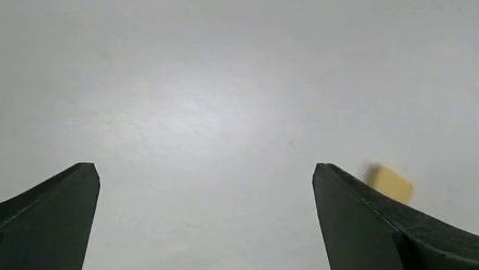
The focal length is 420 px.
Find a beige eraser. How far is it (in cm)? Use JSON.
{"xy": [384, 179], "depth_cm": 31.2}
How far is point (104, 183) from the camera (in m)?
0.258
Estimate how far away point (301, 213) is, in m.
0.297
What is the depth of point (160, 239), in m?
0.262
